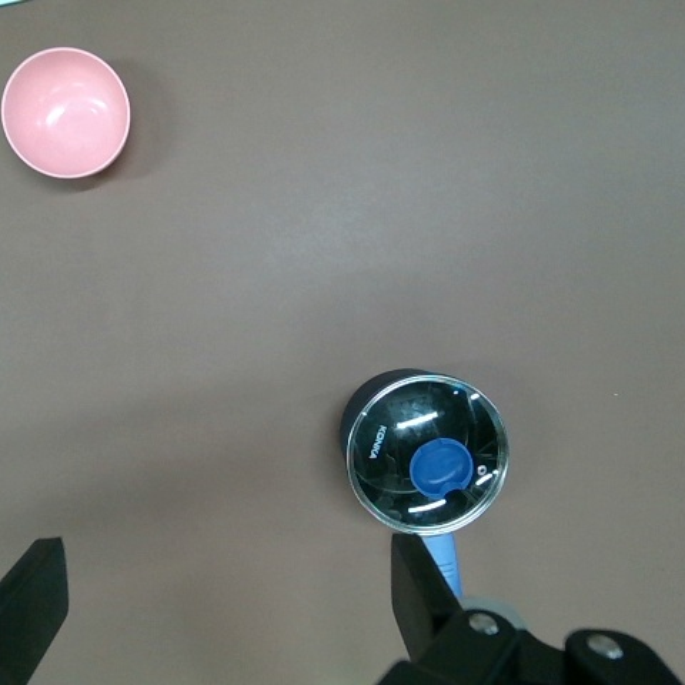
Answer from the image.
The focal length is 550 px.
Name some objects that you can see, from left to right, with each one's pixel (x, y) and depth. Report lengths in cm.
pink bowl: [66, 113], 62.0 cm
blue pot with lid: [425, 453], 54.0 cm

